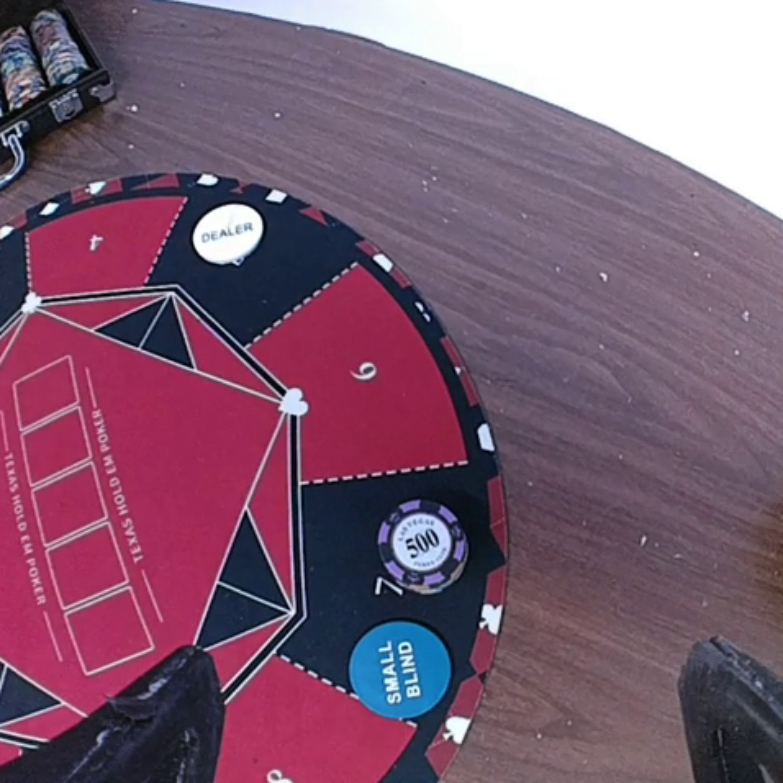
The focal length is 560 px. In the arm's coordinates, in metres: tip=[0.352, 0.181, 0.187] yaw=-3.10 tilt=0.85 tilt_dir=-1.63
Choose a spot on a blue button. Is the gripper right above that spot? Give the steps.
Blue button: pixel (400, 660)
Spot straight below the gripper: (412, 652)
Offset right in the image ≈ -0.006 m
Offset up in the image ≈ -0.005 m
Image right, in the arm's axes = (cos(yaw), sin(yaw)) = (cos(-3.10), sin(-3.10)) = (-0.999, -0.042)
Image up, in the arm's axes = (-sin(yaw), cos(yaw)) = (0.042, -0.999)
Move = offset right · image right + offset up · image up = -0.006 · (-0.999, -0.042) + (-0.005) · (0.042, -0.999) = (0.006, 0.005) m
Goal = tip + move = (0.352, 0.181) + (0.006, 0.005) = (0.358, 0.186) m
Distance to move = √(0.006² + 0.005²) = 0.008 m
Lined up (within 0.02 m)? 0.008 < 0.02, so yes
